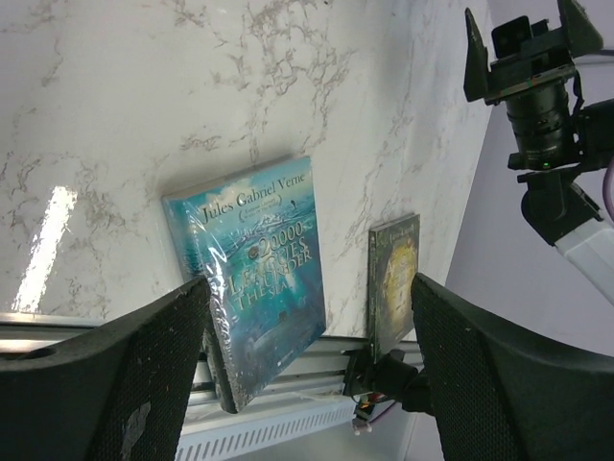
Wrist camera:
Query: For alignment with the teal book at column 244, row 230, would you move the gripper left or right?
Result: left
